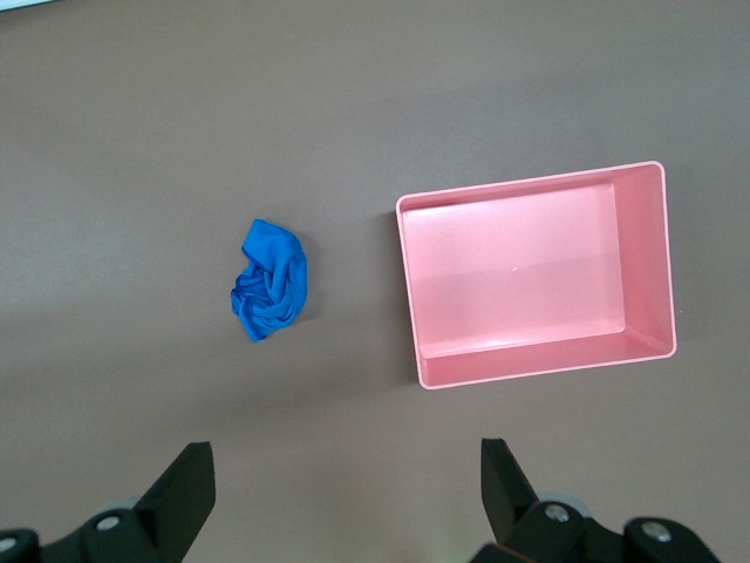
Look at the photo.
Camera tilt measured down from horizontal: 83 deg
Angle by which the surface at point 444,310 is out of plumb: 88 deg
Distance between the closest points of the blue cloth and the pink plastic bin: 13.3cm
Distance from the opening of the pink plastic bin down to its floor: 8.7cm
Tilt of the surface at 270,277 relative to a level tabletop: 40 deg
